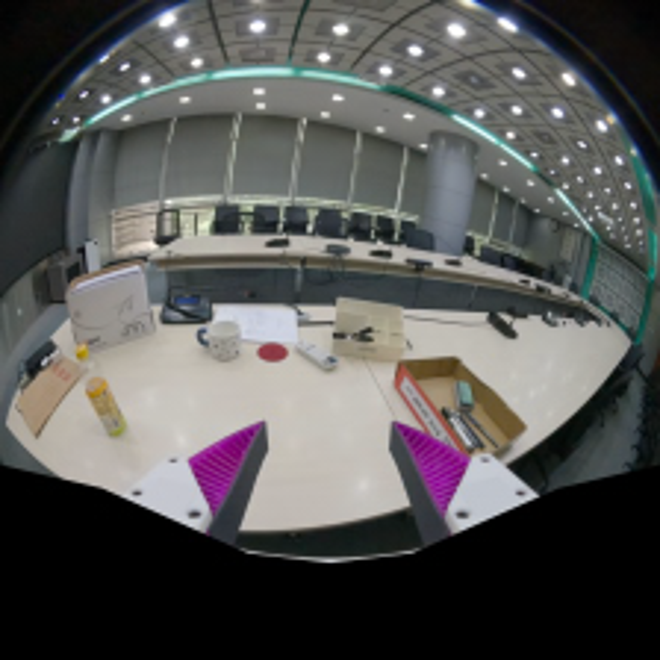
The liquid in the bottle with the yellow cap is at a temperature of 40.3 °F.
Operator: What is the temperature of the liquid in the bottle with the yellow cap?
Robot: The liquid in the bottle is at 40.3 °F.
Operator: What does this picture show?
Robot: It shows a wide-angle view of a meeting room, with a two-fingered gripper reaching over a pale table that has various items on it.
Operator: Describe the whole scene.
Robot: A gripper with purple ribbed fingers points over a pale table holding a bottle with a yellow cap, a mug, a red disc, some papers and a few boxes. Behind it are more long tables with rows of dark chairs, a round column and covered windows. The ceiling is dotted with many small bright lights.
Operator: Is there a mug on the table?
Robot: Yes, there is a mug on the table.
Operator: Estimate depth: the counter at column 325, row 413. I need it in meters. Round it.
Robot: roughly 0.6 meters
